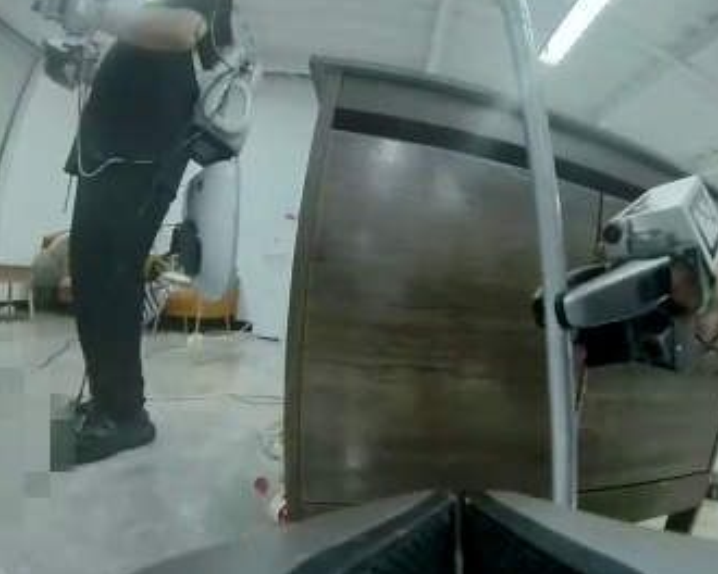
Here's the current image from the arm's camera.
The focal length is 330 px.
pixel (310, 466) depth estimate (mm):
376
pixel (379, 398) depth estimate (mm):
378
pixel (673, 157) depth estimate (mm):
2895
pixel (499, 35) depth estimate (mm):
2361
